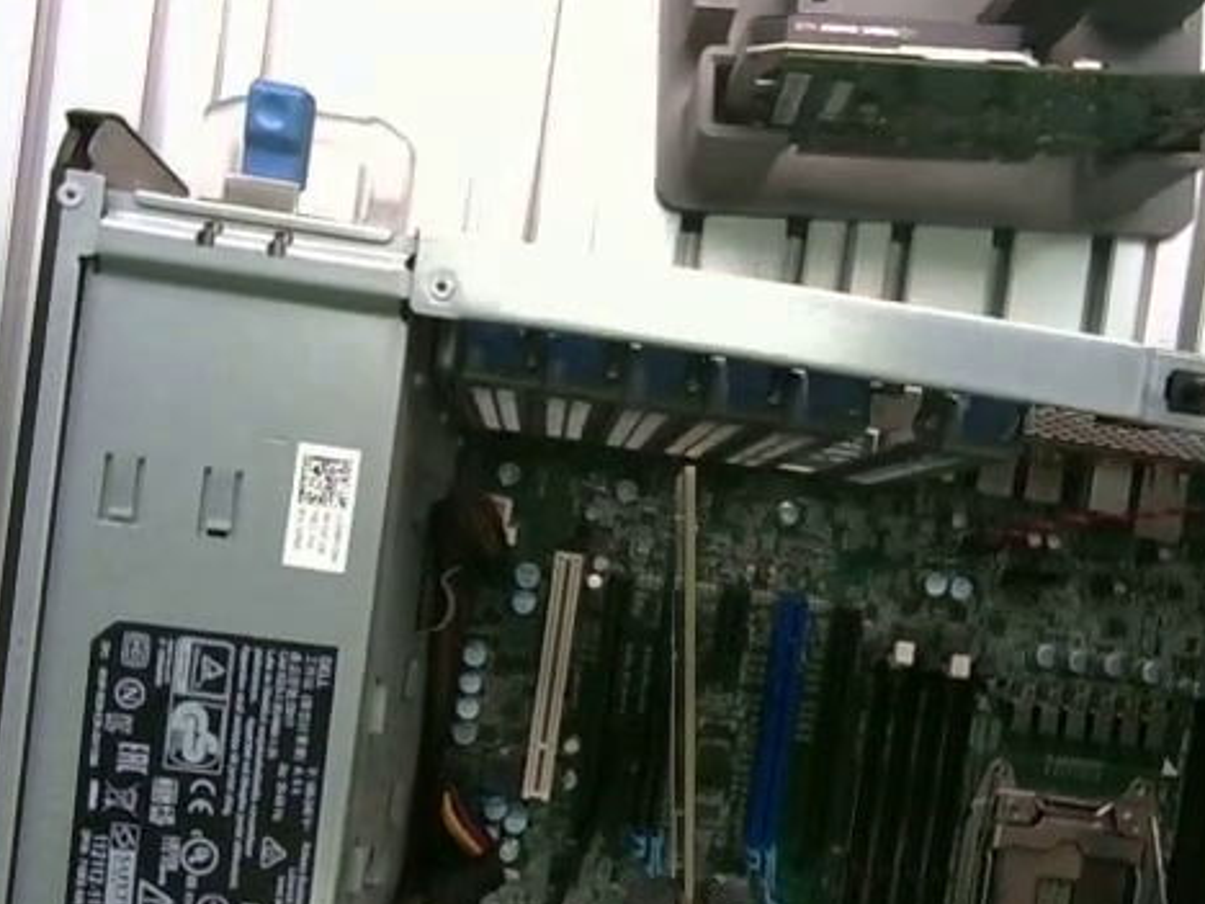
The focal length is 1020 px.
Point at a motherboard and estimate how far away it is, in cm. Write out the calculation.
Location: (946, 673)
Opposite edges: (451, 689), (1183, 752)
Size in the image = sqrt((1183 - 451)^2 + (752 - 689)^2) = 735 px
True size: about 27.3 cm
Depth = focal length * true size / size in the image = 1020 * 27.3 / 735 = 37.9 cm
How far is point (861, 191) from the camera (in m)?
0.376
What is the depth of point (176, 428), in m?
0.207
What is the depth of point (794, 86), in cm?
31.5
